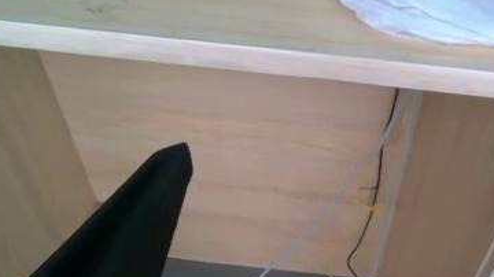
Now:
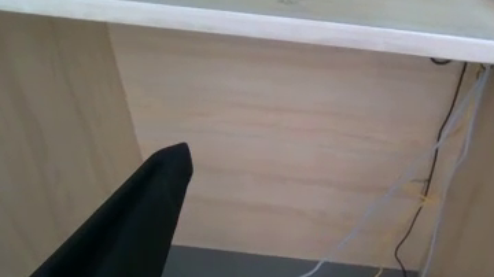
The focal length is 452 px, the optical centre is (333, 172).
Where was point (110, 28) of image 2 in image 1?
hidden
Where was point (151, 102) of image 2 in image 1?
[84, 108]
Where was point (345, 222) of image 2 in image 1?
[296, 231]
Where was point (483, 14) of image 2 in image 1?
[318, 21]
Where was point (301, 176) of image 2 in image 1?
[246, 183]
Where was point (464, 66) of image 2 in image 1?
hidden
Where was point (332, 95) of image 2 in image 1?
[268, 101]
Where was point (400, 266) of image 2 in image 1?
[352, 275]
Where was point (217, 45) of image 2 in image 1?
hidden
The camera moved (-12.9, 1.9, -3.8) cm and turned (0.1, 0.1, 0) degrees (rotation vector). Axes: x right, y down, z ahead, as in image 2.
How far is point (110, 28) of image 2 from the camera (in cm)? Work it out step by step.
Match in image 1: hidden, so can't triangulate
Depth ~ 86.7 cm
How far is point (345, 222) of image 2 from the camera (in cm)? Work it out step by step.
Match in image 1: (296, 231)
Lens distortion: small
Corrected for the turn = (296, 231) rotated by (-0.1, -0.1, 0) degrees = (295, 232)
Disparity in x = 295 - 345 = -50 px
Pixels from centre = 295 - 333 = -38 px
Depth = (focal length * move right - pixels from centre * move ahead) / disparity = (452 * (-12.9) - (-38) * (-3.8)) / (-50) = (-5830.8 - 144.4) / (-50) = -5975.2 / (-50) = 119.5 cm
